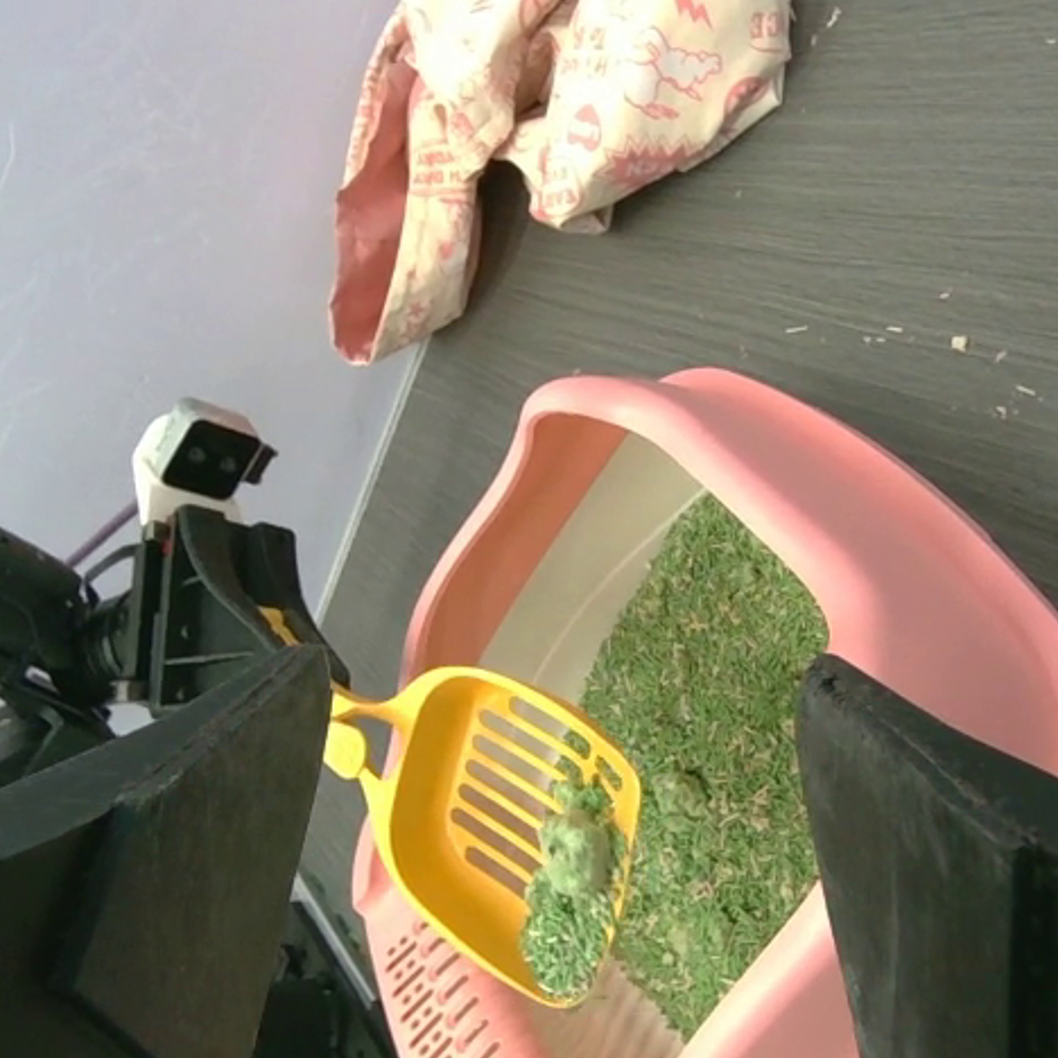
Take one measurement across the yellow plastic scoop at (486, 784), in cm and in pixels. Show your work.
True size ≈ 9.8 cm
Endpoints: (419, 913), (536, 691)
Apparent size = sqrt((536 - 419)^2 + (913 - 691)^2) = 251 px
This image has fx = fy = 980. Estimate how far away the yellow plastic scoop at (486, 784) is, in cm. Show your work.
Depth = focal length * true size / apparent size = 980 * 9.8 / 251 = 38.3 cm
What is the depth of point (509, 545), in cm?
45.8
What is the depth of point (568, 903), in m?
0.341
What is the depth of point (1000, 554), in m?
0.311
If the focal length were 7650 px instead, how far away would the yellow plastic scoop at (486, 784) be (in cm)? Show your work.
Depth = focal length * true size / apparent size = 7650 * 9.8 / 251 = 298.7 cm
